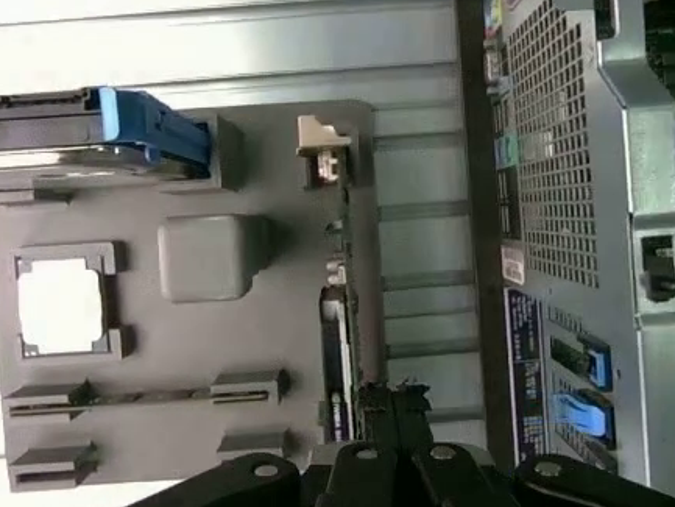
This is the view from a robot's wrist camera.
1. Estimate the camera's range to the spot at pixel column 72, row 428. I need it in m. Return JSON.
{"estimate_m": 0.352}
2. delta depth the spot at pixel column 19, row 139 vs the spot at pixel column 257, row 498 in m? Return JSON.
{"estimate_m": 0.097}
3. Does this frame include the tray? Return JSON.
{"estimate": true}
